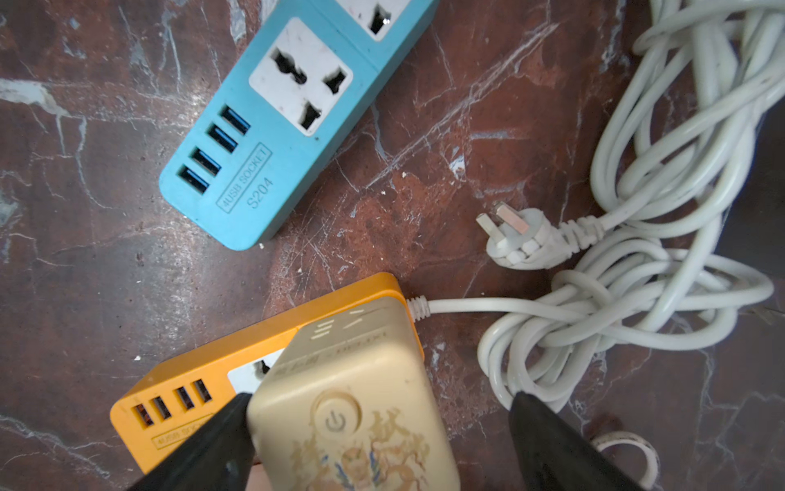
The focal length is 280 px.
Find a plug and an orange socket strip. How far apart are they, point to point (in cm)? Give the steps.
Plug: at (527, 244), depth ~ 14.3 cm
Orange socket strip: at (189, 386), depth ~ 14.0 cm
Difference across the image ~ 18.6 cm
Depth difference = 14.3 - 14.0 = 0.3 cm
Total distance = sqrt(difference across the image**2 + depth difference**2) = sqrt(18.6**2 + 0.3**2) = 18.6 cm
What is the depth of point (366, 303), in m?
0.134
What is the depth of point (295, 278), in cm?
16.7
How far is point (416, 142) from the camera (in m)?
0.160
